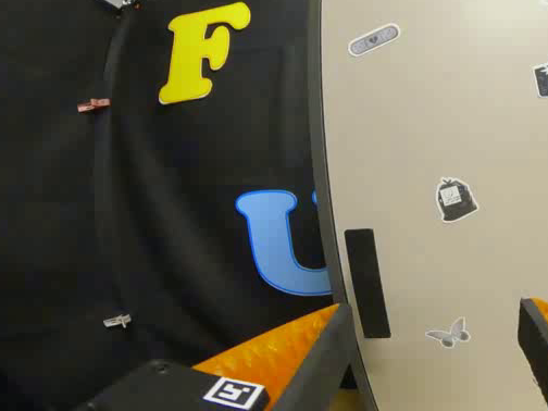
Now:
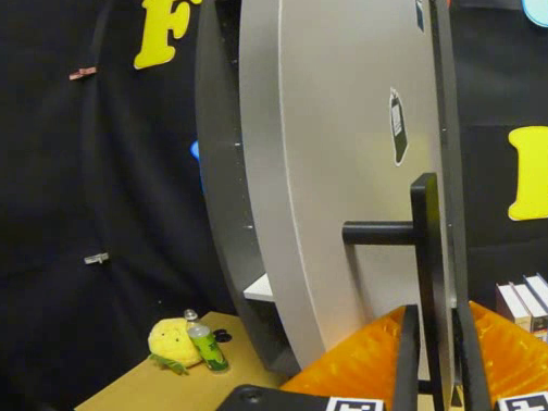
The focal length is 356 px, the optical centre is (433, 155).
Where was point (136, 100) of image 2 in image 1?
[160, 140]
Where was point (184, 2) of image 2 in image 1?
[222, 26]
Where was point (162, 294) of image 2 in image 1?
[204, 356]
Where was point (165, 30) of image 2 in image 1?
[199, 59]
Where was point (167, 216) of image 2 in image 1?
[212, 274]
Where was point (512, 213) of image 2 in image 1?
out of view
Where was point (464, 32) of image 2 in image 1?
hidden
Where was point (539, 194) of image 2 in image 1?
out of view
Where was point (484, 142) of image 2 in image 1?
out of view
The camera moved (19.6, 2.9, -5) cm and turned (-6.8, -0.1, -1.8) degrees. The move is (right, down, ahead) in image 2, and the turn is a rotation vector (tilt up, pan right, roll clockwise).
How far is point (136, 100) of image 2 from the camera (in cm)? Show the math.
Match in image 1: (160, 140)
Lens distortion: too large to triangulate
Depth by eye ≈ 72.1 cm
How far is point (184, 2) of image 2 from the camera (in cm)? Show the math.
Match in image 1: (222, 26)
Lens distortion: too large to triangulate
Depth by eye ≈ 73.1 cm
